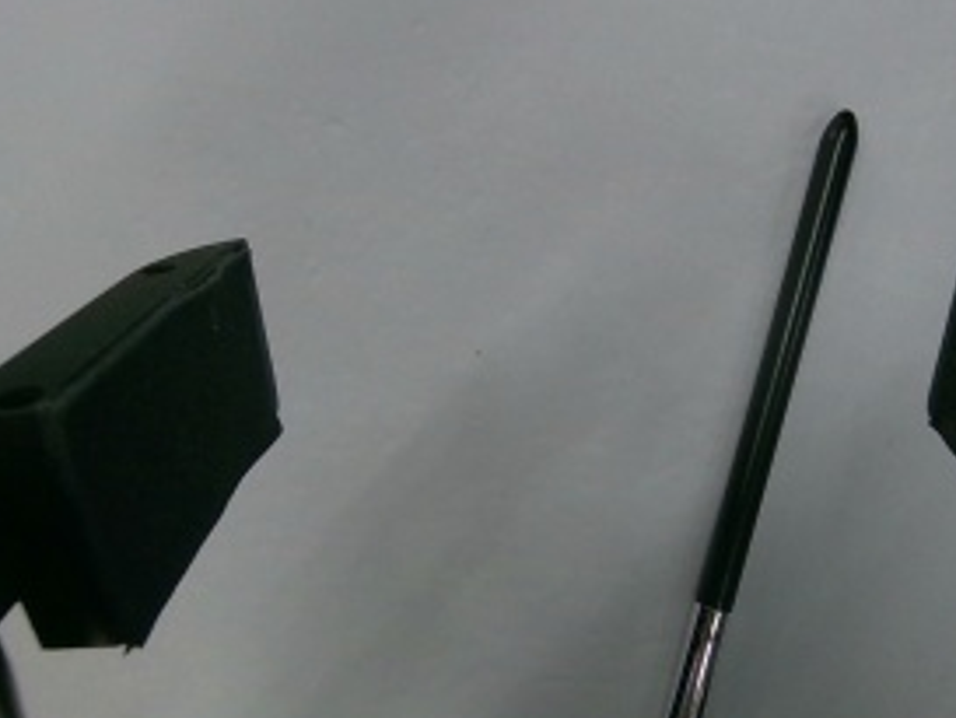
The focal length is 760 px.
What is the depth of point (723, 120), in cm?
15.8
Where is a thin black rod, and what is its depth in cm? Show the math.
Position in the image: (842, 134)
Endpoints: (712, 608), (847, 115)
Apparent size = sqrt((847 - 712)**2 + (608 - 115)**2) = 511 px
True size ~ 10.4 cm
Depth = focal length * true size / apparent size = 760 * 10.4 / 511 = 15.5 cm
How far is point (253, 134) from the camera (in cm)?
16.4
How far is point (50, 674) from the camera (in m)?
0.161
